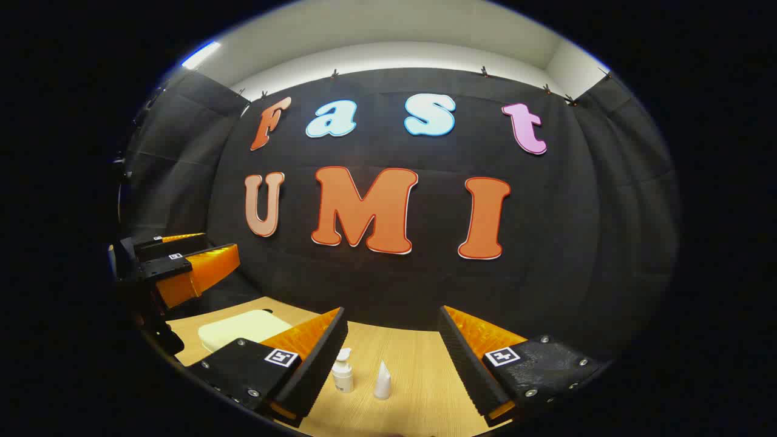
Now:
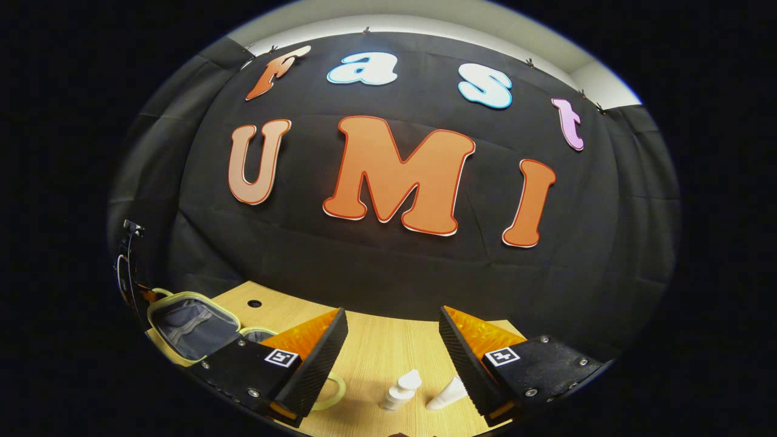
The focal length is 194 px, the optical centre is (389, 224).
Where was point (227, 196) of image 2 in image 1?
[246, 230]
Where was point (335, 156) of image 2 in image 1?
[316, 199]
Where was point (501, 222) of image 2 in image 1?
[454, 238]
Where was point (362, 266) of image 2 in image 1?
[344, 281]
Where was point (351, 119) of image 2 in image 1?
[323, 169]
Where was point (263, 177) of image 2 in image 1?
[270, 216]
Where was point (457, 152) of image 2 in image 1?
[402, 185]
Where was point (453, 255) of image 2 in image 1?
[416, 270]
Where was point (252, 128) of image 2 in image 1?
[259, 178]
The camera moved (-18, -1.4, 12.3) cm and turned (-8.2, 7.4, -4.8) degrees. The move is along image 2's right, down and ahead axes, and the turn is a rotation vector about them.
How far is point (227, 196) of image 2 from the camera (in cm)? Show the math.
Match in image 1: (246, 230)
Lens distortion: too large to triangulate
Depth by eye ≈ 47.2 cm
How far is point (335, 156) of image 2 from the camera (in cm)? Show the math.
Match in image 1: (316, 199)
Lens distortion: too large to triangulate
Depth by eye ≈ 44.0 cm
